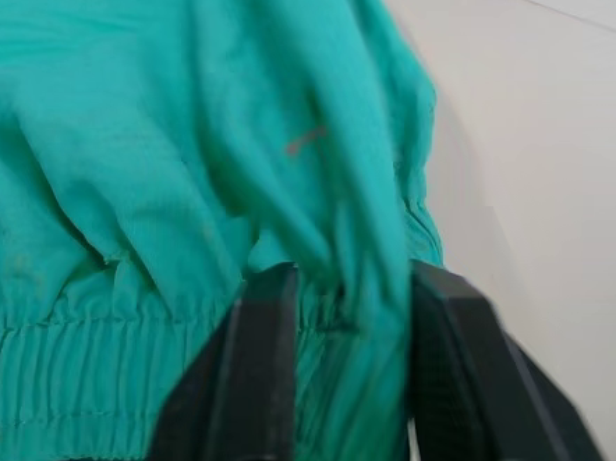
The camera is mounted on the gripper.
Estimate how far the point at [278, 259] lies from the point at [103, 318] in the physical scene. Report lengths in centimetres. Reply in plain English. Around 3.5 cm, point to point.
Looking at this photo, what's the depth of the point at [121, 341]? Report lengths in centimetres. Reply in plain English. It's roughly 10.3 cm from the lens.
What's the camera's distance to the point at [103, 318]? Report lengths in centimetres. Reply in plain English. It's about 10.4 cm away.
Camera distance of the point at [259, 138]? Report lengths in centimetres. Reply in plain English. It's roughly 10.9 cm from the lens.
